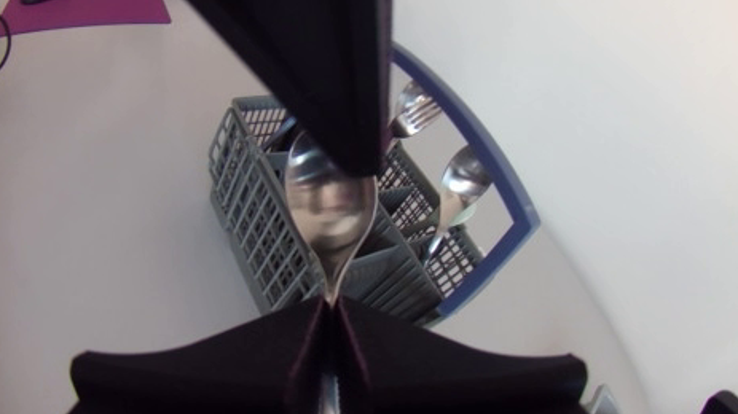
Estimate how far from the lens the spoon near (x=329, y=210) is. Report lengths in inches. Its depth is about 4.3 inches.
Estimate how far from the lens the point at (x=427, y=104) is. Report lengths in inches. Its depth is about 12.9 inches.
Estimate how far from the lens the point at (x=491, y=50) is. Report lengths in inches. Its depth is about 28.2 inches.
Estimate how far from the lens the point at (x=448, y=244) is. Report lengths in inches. Its depth is about 12.4 inches.
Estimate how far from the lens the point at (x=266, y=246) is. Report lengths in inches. Its depth is about 10.3 inches.
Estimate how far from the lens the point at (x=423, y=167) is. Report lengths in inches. Its depth is about 23.0 inches.
